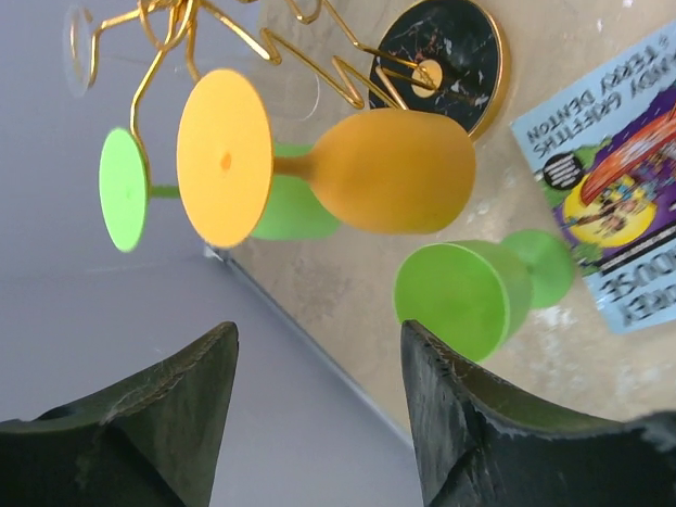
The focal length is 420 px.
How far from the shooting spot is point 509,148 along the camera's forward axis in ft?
1.301

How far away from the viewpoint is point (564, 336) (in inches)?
15.00

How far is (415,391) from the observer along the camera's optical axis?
0.406ft

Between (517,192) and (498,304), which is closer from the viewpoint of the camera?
(498,304)

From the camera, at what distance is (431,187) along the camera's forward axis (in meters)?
0.243

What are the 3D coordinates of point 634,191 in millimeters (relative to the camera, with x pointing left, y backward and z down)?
(-226, -316, -47)

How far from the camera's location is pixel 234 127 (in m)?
0.178

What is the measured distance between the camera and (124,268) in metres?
0.715

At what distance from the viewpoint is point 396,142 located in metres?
0.229

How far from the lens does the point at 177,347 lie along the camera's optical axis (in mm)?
592

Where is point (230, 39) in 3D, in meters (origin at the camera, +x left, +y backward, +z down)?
(0.162, -0.635, -0.321)

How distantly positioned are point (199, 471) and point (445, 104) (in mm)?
395

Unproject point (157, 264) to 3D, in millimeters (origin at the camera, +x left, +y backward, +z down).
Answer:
(321, -753, 19)

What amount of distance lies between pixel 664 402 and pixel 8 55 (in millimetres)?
744

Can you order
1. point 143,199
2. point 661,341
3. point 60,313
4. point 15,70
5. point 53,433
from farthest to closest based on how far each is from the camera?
point 60,313, point 15,70, point 661,341, point 143,199, point 53,433

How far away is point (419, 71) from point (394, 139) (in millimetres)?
236

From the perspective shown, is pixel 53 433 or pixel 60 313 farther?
pixel 60 313

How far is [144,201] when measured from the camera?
0.241m

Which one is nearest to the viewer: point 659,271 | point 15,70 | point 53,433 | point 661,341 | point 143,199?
point 53,433

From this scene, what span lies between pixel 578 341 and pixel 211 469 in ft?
1.186

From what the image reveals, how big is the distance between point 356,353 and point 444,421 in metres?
0.482

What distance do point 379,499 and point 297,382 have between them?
7.48 inches

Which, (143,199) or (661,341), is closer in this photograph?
(143,199)
